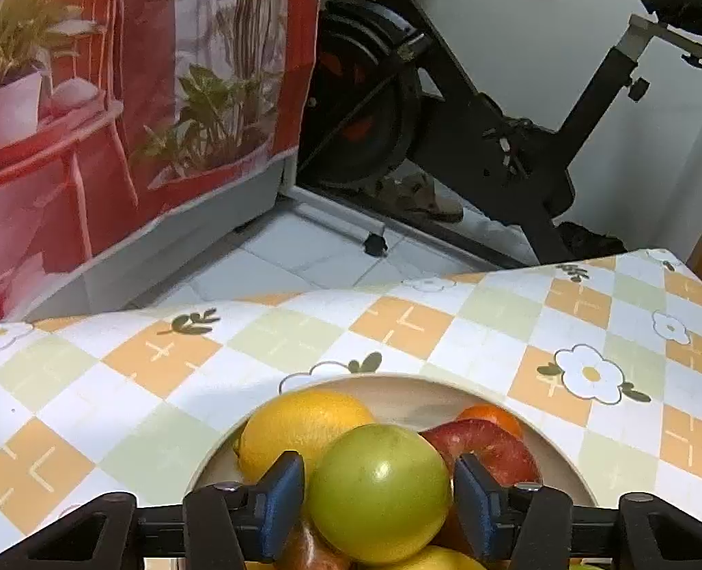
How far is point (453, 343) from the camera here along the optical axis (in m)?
0.332

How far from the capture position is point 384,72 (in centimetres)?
107.7

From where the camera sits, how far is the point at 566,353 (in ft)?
1.097

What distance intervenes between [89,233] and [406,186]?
819 mm

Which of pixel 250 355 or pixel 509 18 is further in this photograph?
pixel 509 18

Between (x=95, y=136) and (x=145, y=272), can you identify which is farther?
(x=145, y=272)

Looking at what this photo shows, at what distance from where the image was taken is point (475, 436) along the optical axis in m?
0.197

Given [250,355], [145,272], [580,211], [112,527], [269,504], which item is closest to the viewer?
[112,527]

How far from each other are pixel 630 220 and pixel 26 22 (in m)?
1.397

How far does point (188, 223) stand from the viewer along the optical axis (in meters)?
1.012

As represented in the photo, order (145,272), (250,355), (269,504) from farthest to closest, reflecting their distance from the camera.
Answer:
1. (145,272)
2. (250,355)
3. (269,504)

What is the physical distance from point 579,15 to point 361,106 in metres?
0.597

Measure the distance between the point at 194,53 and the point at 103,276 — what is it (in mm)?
421

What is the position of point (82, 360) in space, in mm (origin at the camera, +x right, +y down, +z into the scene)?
(-165, 42, 280)

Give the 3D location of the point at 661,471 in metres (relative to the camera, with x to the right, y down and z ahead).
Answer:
(0.192, 0.111, 0.258)

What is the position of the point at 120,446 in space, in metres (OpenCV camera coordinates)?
(-0.122, 0.081, 0.238)

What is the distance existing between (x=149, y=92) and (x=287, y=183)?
1.816 feet

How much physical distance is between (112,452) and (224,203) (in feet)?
2.996

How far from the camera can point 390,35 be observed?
1041 mm

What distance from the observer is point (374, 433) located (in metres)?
0.159

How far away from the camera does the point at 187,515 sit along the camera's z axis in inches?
3.43

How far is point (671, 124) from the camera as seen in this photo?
1054 mm

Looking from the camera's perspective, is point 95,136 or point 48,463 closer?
point 48,463
